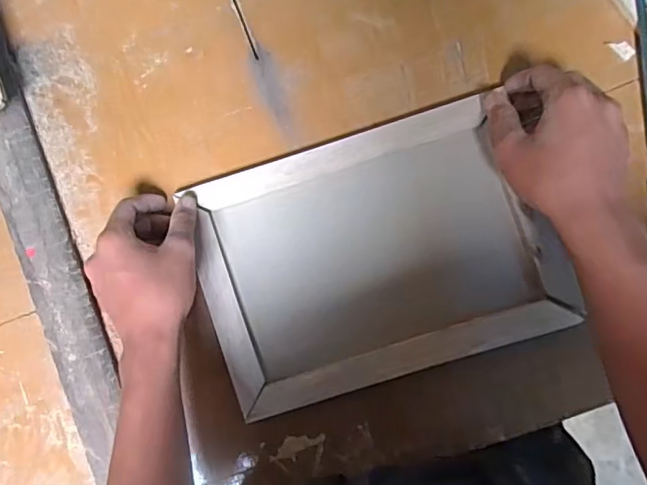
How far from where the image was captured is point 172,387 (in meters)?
0.365

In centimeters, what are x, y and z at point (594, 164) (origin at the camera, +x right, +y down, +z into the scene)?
(17.6, -5.3, 38.8)

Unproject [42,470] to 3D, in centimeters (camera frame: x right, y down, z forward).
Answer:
(-25.6, 20.8, 46.5)

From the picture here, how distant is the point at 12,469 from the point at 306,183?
375 millimetres

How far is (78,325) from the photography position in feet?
1.487

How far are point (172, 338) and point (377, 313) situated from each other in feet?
0.602

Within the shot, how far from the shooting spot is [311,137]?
478 mm

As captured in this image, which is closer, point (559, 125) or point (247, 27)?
point (559, 125)

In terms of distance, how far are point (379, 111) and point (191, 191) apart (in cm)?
18.0

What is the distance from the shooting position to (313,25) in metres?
0.476

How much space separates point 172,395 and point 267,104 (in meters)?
0.260

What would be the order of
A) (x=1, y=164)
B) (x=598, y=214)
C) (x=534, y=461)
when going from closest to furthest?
(x=598, y=214) < (x=1, y=164) < (x=534, y=461)

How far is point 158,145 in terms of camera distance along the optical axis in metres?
0.467

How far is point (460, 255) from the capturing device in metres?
0.478

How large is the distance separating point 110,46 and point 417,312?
0.360m

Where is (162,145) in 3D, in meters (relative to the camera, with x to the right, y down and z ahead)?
(-0.145, -0.088, 0.467)

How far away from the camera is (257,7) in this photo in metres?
0.474

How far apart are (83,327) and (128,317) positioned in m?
0.114

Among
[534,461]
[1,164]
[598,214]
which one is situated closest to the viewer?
[598,214]

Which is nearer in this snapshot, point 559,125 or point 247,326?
point 559,125

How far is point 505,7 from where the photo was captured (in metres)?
0.490

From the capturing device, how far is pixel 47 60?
1.502 ft
